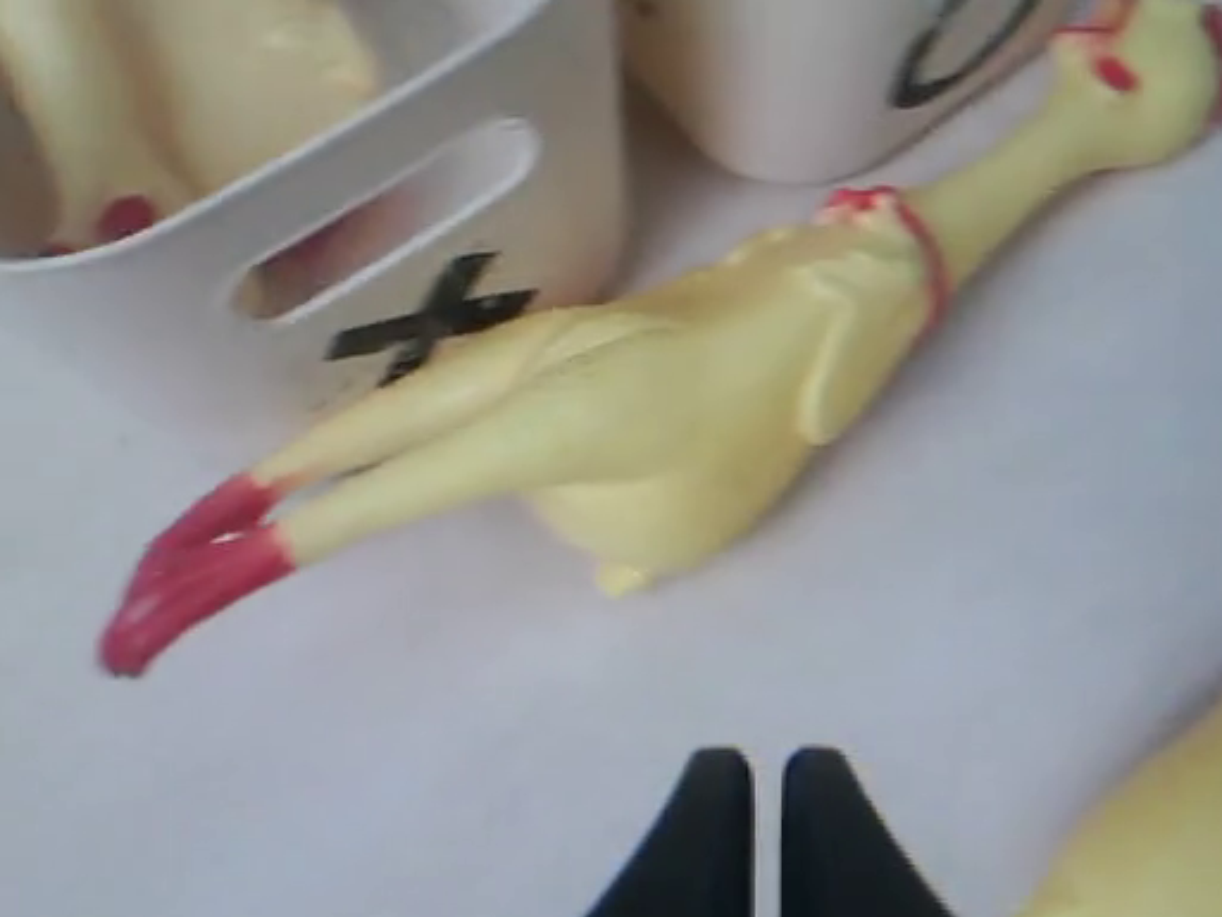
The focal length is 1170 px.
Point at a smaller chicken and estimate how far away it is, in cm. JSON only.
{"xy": [653, 418], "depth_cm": 28.4}
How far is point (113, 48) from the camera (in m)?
0.314
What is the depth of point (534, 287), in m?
0.339
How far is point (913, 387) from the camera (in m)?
0.378
